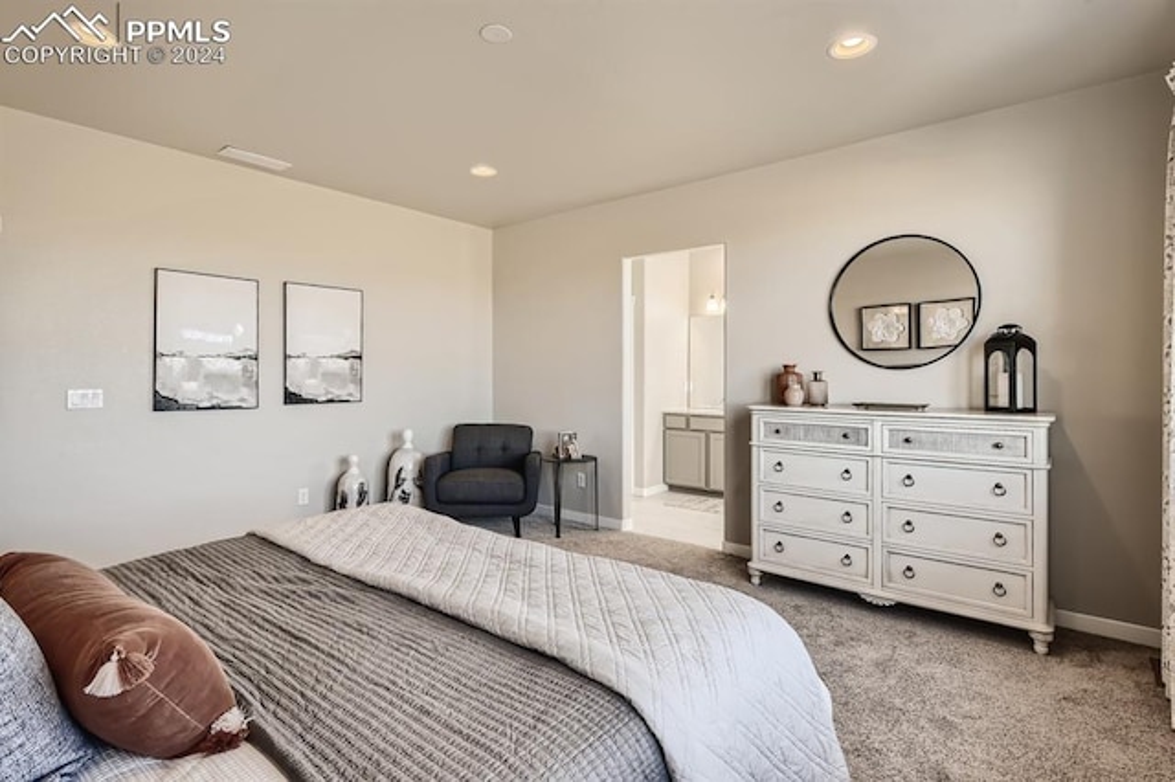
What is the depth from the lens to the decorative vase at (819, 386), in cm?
380.1
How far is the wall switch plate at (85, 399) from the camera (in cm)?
347.6
